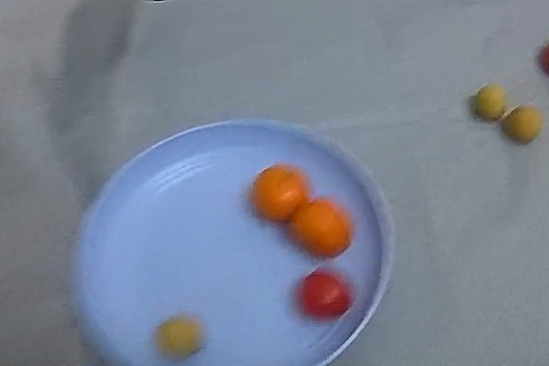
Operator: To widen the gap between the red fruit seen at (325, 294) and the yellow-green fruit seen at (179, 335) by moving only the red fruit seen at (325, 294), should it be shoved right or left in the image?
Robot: right
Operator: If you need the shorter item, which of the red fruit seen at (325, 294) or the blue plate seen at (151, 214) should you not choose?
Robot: the blue plate
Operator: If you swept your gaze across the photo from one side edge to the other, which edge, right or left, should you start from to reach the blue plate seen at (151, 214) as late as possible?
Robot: right
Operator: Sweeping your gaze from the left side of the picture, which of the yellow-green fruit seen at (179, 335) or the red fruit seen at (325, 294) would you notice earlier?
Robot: the yellow-green fruit
